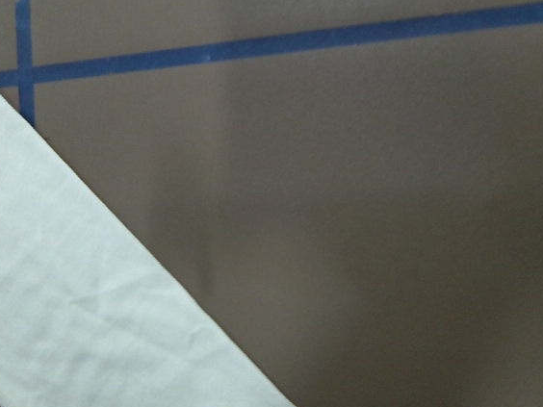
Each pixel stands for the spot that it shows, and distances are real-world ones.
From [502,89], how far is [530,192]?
5.2 cm

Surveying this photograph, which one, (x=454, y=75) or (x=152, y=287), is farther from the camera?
(x=152, y=287)

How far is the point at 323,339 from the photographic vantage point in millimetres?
230

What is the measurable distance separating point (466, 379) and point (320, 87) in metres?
0.162

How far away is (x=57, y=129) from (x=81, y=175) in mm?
31

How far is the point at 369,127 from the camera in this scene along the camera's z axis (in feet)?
0.739

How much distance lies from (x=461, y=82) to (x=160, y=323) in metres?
0.198

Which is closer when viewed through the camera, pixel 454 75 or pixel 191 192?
pixel 454 75

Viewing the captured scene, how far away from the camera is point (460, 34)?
0.217 metres

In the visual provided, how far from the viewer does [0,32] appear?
0.850ft

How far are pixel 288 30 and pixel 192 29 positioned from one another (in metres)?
0.053

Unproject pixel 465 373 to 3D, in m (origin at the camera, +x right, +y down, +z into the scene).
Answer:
(0.094, 0.083, 0.219)

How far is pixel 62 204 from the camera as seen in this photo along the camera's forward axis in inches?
9.85

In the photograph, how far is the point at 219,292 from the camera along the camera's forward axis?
238mm

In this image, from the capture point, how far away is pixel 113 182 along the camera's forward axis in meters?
0.248

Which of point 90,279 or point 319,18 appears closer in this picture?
point 319,18

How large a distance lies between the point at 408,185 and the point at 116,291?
165 mm

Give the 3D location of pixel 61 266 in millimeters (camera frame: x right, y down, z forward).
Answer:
(-119, 35, 251)

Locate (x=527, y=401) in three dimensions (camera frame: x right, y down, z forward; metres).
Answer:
(0.122, 0.095, 0.215)

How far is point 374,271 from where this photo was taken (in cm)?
22.6

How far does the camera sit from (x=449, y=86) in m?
0.218
